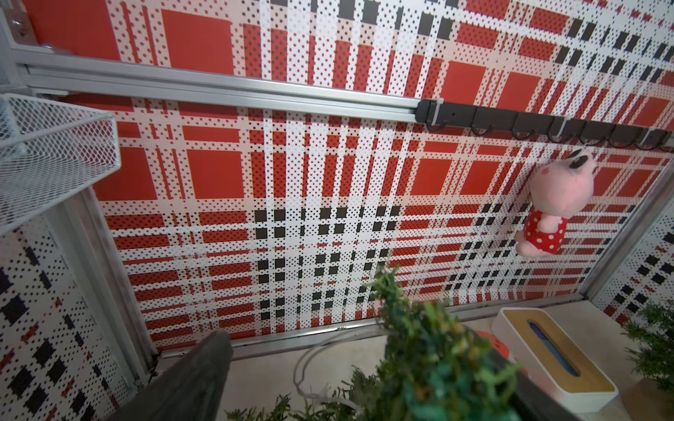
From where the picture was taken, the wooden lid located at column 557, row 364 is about 18.2 inches away.
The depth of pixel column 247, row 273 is 17.5 inches.
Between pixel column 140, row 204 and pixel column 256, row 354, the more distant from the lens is pixel column 256, row 354.
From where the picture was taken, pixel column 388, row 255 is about 20.8 inches away.
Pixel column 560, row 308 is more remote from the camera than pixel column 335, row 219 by 9.3 inches.
